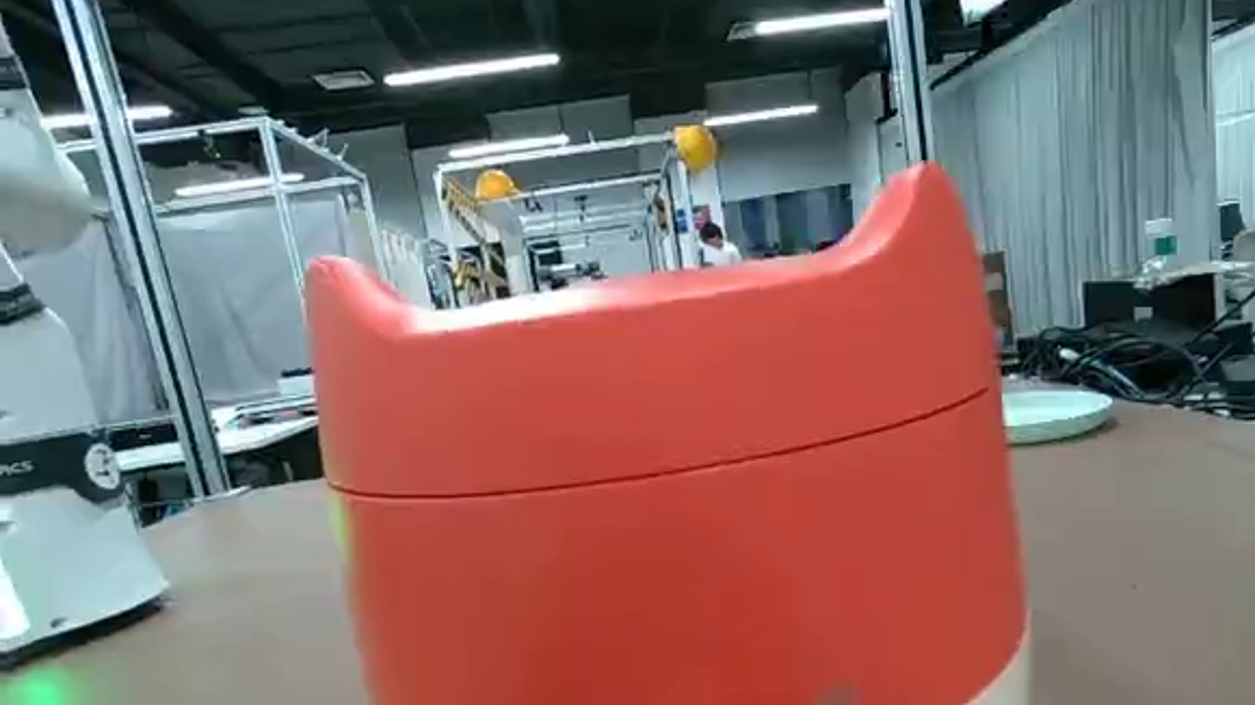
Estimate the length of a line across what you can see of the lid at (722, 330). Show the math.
Physical size: about 13.9 cm
Edge pixels: (317, 394), (980, 291)
Size in the image = sqrt((980 - 317)^2 + (394 - 291)^2) = 671 px
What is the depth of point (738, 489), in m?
0.146
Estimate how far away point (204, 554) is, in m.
0.826
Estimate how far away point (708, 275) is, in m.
0.146
